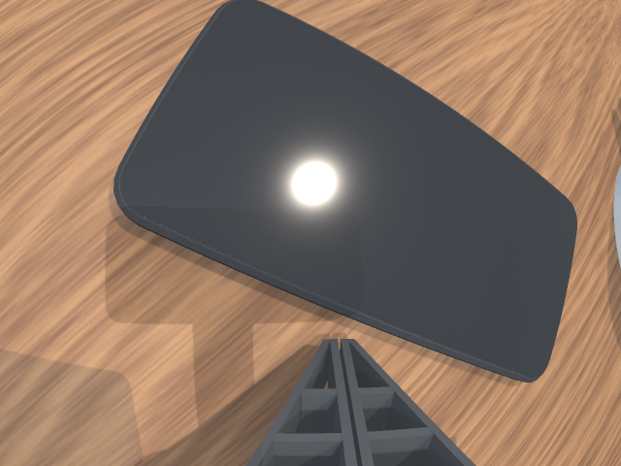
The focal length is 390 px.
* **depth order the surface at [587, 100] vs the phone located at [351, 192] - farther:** the surface at [587, 100]
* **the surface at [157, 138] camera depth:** 8.6 centimeters
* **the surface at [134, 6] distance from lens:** 9.6 centimeters
